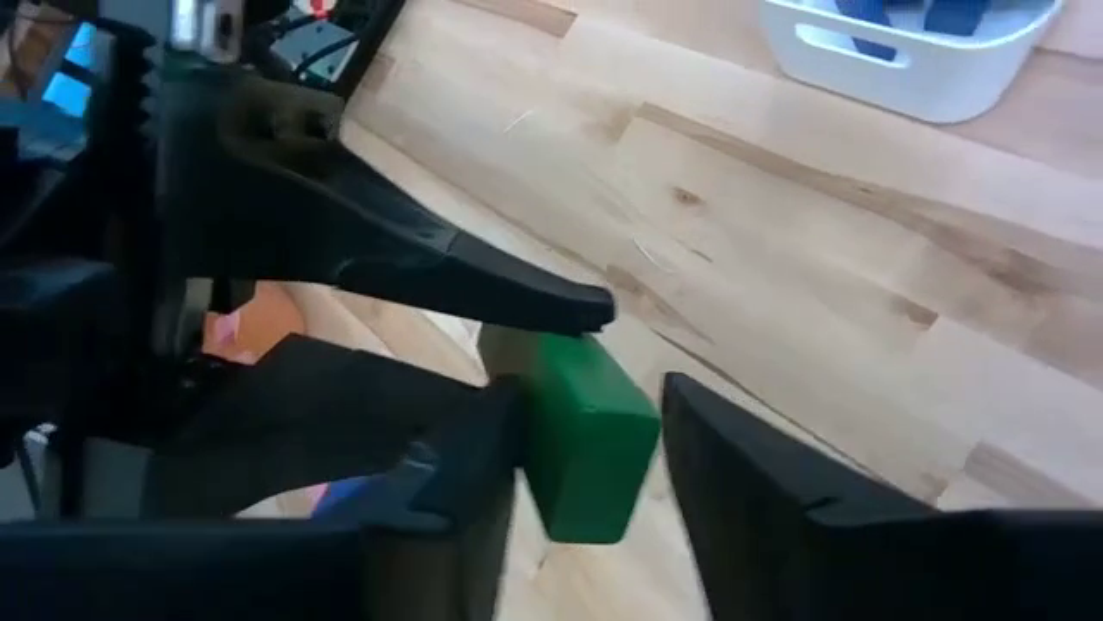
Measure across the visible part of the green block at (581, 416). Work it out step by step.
True span ≈ 3.6 cm
Edges: (552, 336), (623, 532)
Span in pixels = sqrt((623 - 552)^2 + (532 - 336)^2) = 208 px
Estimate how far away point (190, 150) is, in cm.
8.4
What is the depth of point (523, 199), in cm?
42.3
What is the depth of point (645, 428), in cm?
8.4
